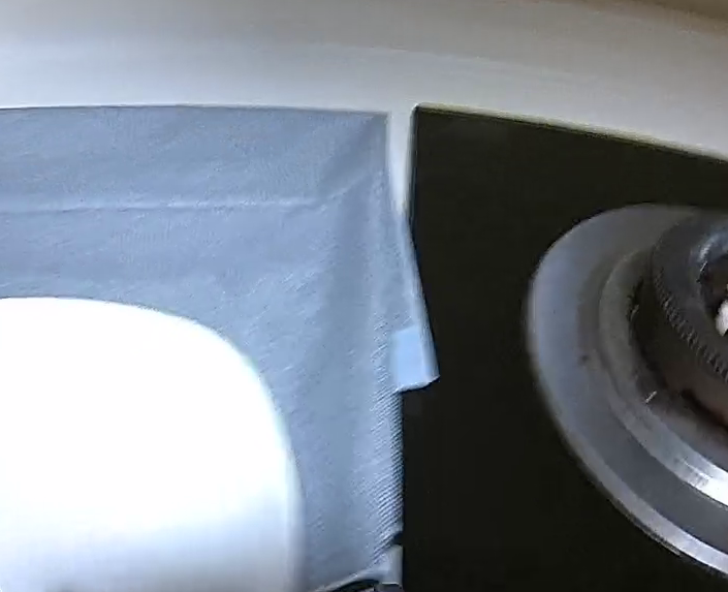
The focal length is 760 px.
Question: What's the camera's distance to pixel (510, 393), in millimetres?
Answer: 300

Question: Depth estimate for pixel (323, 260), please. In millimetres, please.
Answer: 340

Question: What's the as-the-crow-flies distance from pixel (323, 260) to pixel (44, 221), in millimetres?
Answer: 141

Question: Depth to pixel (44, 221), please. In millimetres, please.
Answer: 358

